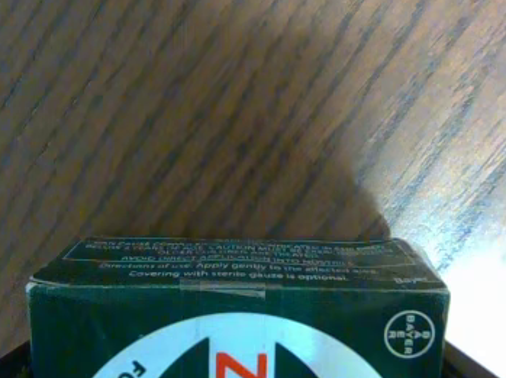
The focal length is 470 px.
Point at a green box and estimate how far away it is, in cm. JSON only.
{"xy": [224, 346], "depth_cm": 6.8}
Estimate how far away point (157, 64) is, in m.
0.088
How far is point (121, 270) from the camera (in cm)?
7.4
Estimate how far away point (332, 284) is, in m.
0.068
